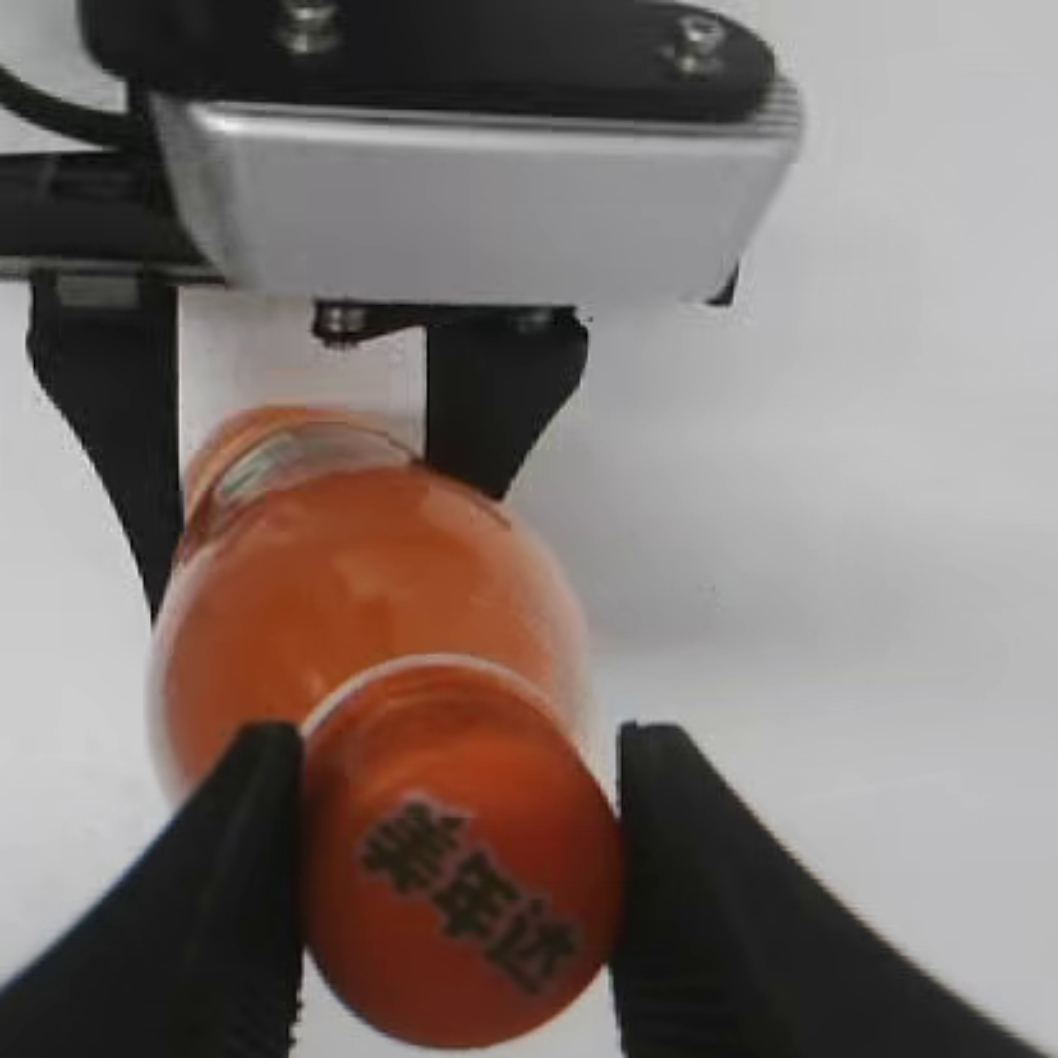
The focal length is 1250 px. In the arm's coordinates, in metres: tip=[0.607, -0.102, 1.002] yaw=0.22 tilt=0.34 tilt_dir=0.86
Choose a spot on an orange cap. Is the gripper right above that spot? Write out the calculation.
Orange cap: at (466, 885)
Spot straight below the gripper: (463, 830)
Offset right in the picture: about -0.006 m
Offset up in the picture: about 0.002 m
Picture right, in the arm's axes = (cos(yaw), sin(yaw)) = (cos(0.22), sin(0.22)) = (0.976, 0.218)
Picture up, in the arm's axes = (-sin(yaw), cos(yaw)) = (-0.218, 0.976)
Move = offset right * picture right + offset up * picture up = -0.006 * (0.976, 0.218) + 0.002 * (-0.218, 0.976) = (-0.006, 0.001) m
Target = tip + move = (0.607, -0.102) + (-0.006, 0.001) = (0.601, -0.101) m
Length of the move = sqrt((-0.006)^2 + 0.001^2) = 0.006 m
Lined up (within 0.02 m)? 0.006 < 0.02, so yes
